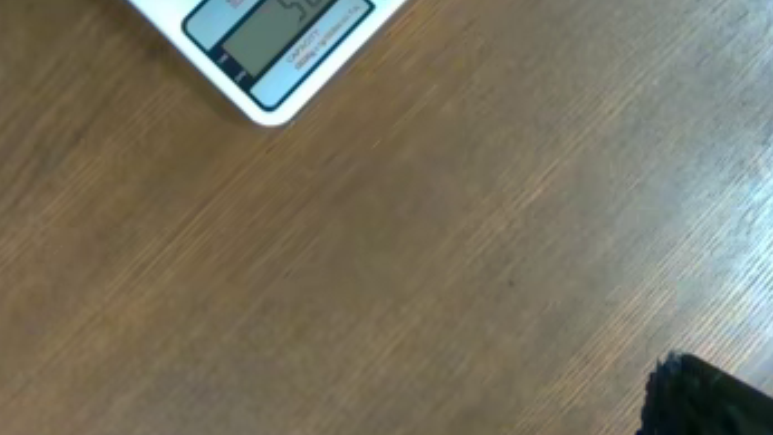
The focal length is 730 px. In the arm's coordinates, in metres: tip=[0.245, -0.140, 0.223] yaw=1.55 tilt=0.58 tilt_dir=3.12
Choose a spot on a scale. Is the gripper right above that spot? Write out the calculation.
Scale: pixel (266, 3)
Spot straight below the gripper: (318, 270)
Error right in the image: about -0.023 m
Error up in the image: about 0.117 m
Image right, in the arm's axes = (cos(yaw), sin(yaw)) = (cos(1.55), sin(1.55)) = (0.021, 1.000)
Image up, in the arm's axes = (-sin(yaw), cos(yaw)) = (-1.000, 0.021)
Move = error right * image right + error up * image up = -0.023 * (0.021, 1.000) + 0.117 * (-1.000, 0.021) = (-0.117, -0.021) m
Goal = tip + move = (0.245, -0.140) + (-0.117, -0.021) = (0.128, -0.161) m
Distance to move = sqrt((-0.117)^2 + (-0.021)^2) = 0.119 m
Lined up (within 0.02 m)? 0.119 >= 0.02, so no
